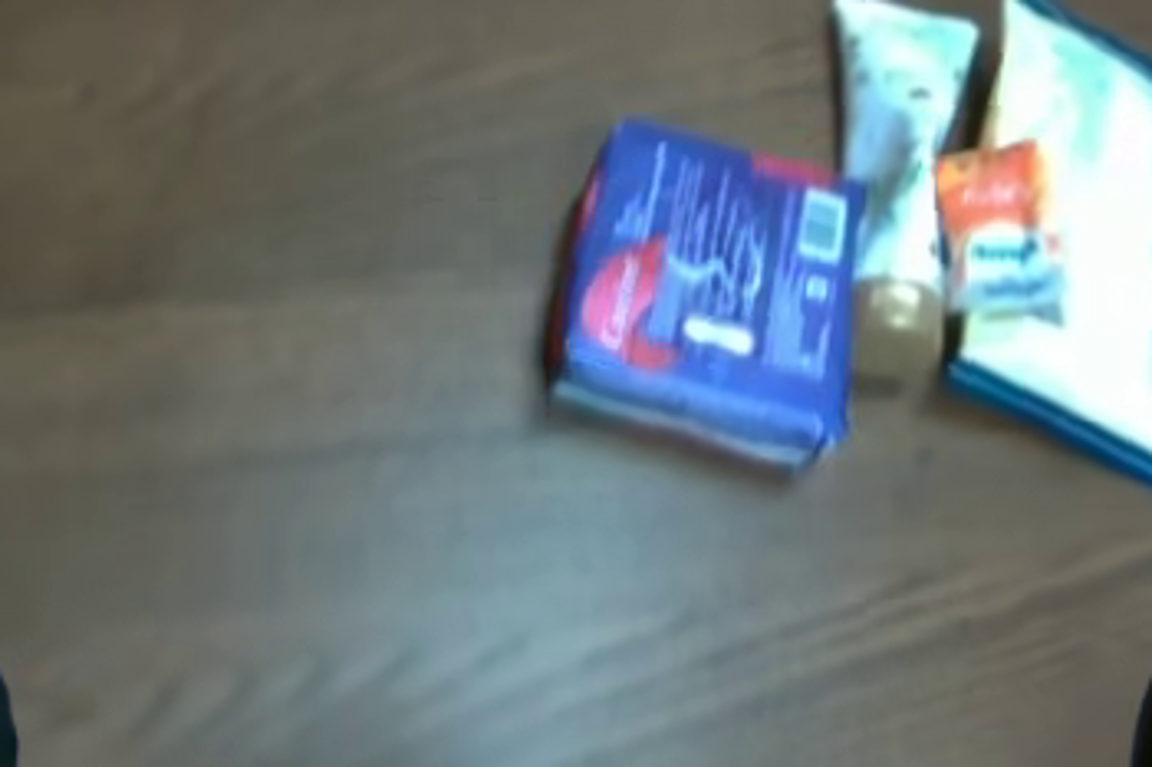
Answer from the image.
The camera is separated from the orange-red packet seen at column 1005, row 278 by 455mm.
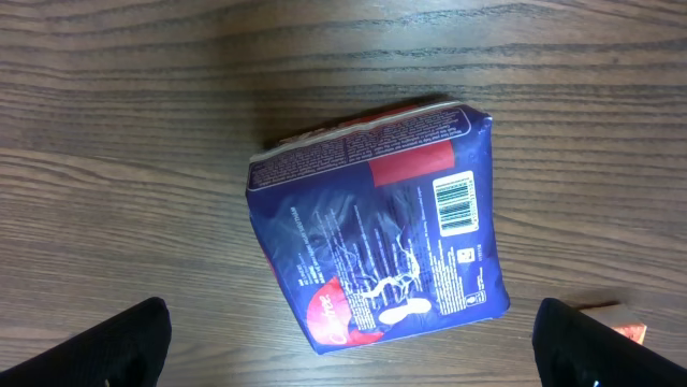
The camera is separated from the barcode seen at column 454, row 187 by 160mm.
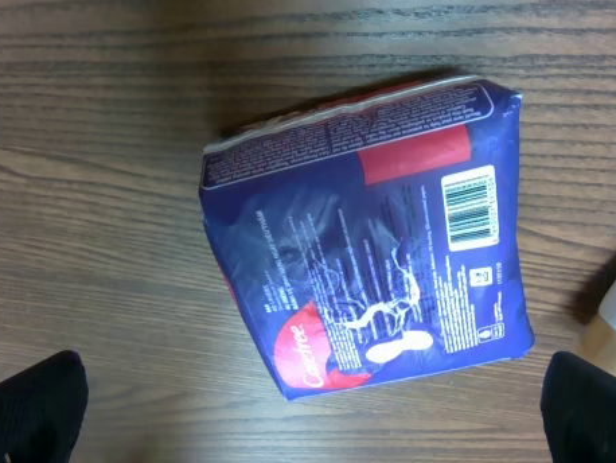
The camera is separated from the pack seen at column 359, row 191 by 154mm.
